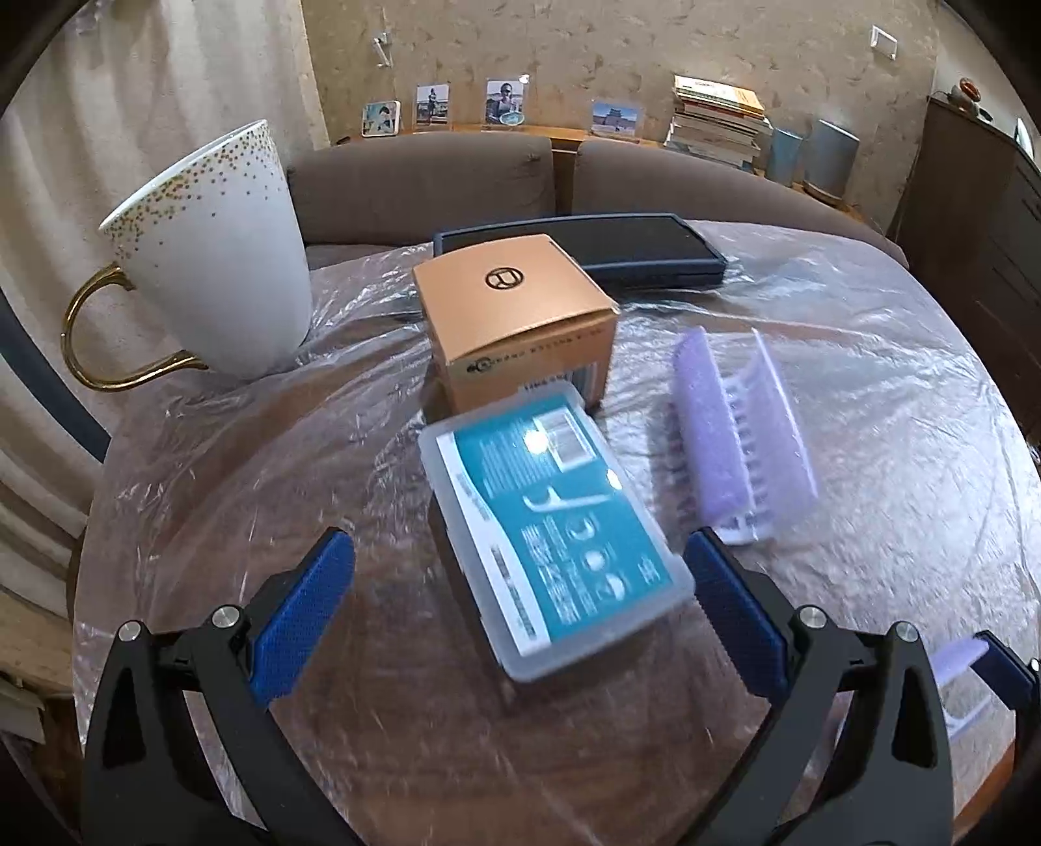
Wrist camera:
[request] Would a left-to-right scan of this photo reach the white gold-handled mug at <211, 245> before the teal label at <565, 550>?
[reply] Yes.
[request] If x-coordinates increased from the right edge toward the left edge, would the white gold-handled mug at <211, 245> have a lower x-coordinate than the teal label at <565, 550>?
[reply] No.
